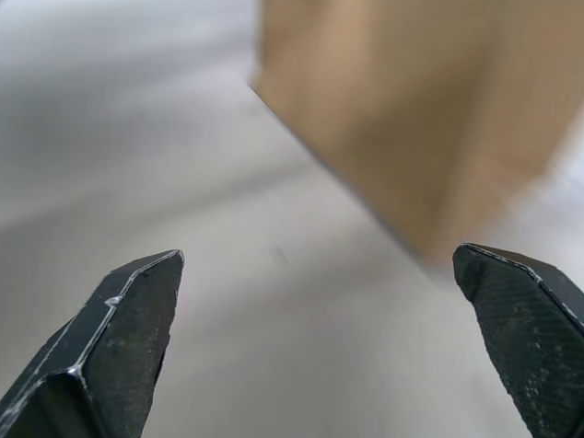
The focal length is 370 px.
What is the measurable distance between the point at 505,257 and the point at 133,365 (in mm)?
83

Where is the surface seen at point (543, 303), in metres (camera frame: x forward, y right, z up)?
(0.069, 0.048, -0.016)

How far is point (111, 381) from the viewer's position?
0.062 metres

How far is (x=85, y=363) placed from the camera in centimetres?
5.7

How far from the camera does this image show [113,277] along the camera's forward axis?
0.075 m

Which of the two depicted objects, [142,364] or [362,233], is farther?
[362,233]

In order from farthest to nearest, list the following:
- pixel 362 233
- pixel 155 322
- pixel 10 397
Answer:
pixel 362 233
pixel 155 322
pixel 10 397

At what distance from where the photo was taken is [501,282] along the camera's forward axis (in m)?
0.082

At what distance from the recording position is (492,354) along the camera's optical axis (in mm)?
88

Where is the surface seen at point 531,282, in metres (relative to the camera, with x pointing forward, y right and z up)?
(0.072, 0.048, -0.013)

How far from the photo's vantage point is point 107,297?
0.068 meters

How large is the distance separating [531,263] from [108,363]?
8.5 centimetres

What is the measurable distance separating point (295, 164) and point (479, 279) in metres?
0.158

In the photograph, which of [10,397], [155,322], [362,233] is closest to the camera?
[10,397]

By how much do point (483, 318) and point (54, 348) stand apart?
93mm

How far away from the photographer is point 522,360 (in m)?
0.075

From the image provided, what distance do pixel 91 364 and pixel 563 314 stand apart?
0.081m

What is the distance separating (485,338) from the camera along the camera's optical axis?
9.0 cm

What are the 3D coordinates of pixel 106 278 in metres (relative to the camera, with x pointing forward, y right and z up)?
(0.075, -0.039, -0.012)

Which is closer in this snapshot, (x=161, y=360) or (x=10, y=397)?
(x=10, y=397)

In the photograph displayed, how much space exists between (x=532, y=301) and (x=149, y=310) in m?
0.079

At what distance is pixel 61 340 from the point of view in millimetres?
60
